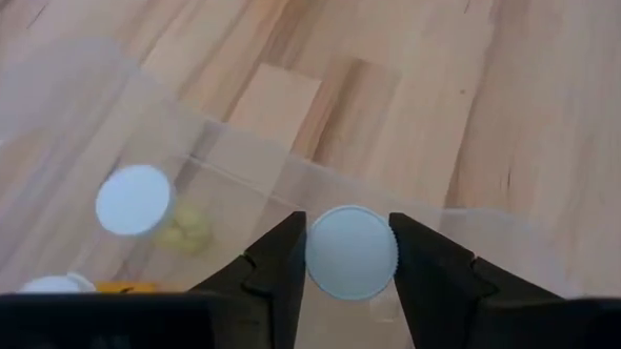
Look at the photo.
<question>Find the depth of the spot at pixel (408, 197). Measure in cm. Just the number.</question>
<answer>18.8</answer>
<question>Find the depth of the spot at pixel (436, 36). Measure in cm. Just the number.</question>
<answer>22.6</answer>
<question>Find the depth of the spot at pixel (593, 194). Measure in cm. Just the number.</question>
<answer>18.9</answer>
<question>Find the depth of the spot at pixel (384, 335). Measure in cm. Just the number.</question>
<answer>16.3</answer>
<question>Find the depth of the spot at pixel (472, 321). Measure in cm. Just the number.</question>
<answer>5.8</answer>
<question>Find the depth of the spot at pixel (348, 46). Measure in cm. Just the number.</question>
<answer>22.2</answer>
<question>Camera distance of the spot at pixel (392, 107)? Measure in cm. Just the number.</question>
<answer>20.7</answer>
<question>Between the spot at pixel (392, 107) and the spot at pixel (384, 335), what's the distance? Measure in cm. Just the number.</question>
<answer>12.8</answer>
